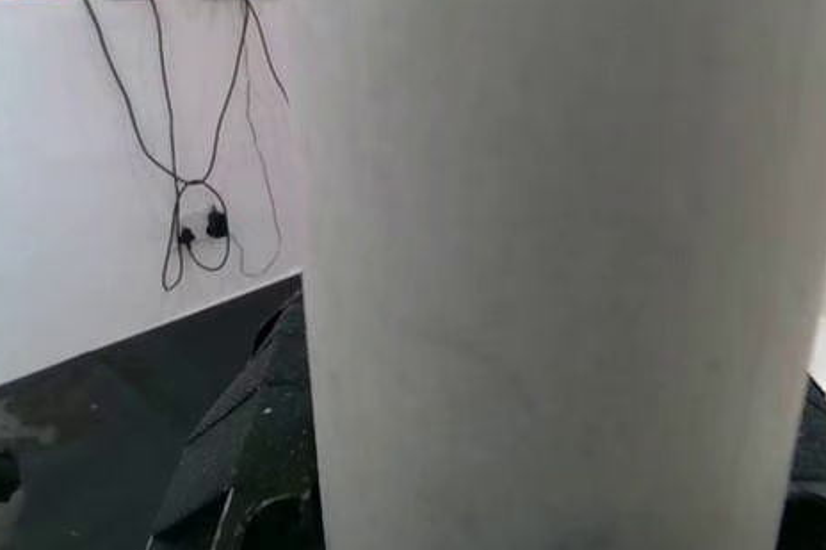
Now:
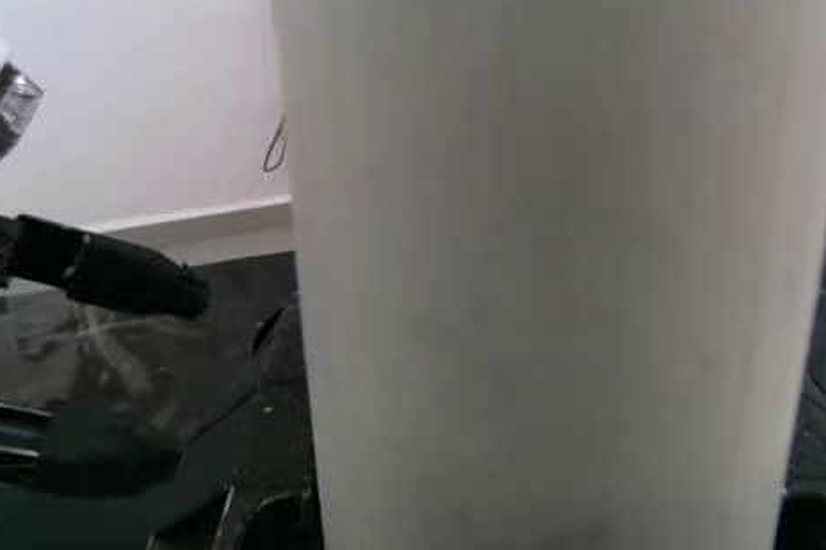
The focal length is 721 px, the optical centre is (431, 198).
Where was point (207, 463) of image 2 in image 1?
on the gripper
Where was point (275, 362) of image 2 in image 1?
on the gripper
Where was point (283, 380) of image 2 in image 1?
on the gripper
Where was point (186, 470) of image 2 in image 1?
on the gripper
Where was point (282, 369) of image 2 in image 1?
on the gripper
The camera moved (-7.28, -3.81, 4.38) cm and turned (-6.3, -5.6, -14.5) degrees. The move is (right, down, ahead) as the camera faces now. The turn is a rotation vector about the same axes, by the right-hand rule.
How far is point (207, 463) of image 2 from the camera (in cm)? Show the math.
Same point in image 1: it moves with the camera, so can't triangulate
Depth: about 6.4 cm
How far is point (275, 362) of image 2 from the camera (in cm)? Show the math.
Same point in image 1: it moves with the camera, so can't triangulate
Depth: about 7.4 cm
